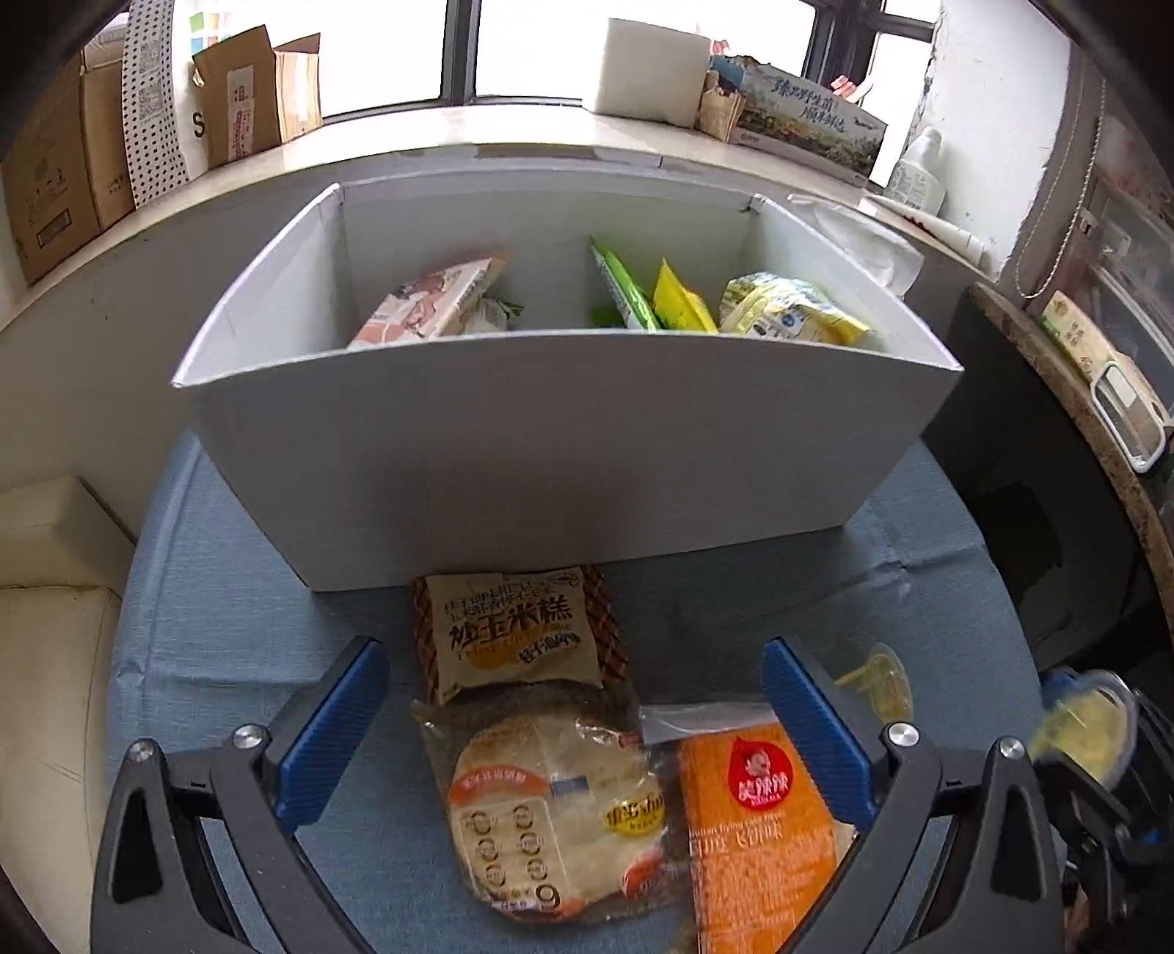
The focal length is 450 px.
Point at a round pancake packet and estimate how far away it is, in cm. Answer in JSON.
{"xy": [558, 800], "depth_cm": 12.5}
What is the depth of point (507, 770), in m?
0.130
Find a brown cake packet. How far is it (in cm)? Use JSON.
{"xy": [513, 638], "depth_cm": 15.9}
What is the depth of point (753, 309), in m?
0.216
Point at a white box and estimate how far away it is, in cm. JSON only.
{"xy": [558, 455], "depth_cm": 13.4}
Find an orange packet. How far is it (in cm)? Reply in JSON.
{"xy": [756, 814], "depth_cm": 11.8}
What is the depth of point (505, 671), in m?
0.152
